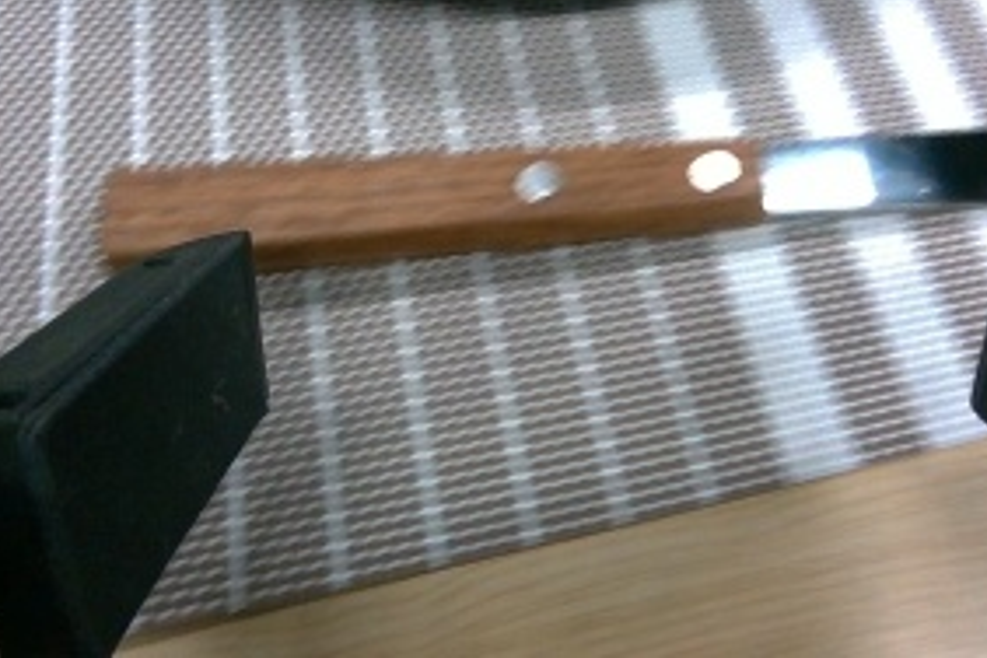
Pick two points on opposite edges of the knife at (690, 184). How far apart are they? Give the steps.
Actual span ≈ 1.4 cm
Opposite edges: (689, 143), (693, 234)
Span in pixels = sqrt((693 - 689)^2 + (234 - 143)^2) = 91 px
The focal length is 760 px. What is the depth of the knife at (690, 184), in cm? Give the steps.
Depth = focal length * actual span / span in pixels = 760 * 1.4 / 91 = 11.7 cm
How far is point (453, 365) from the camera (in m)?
0.113
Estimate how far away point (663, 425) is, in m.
0.111
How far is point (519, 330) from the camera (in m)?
0.116
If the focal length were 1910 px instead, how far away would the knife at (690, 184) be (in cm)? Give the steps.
Depth = focal length * actual span / span in pixels = 1910 * 1.4 / 91 = 29.4 cm
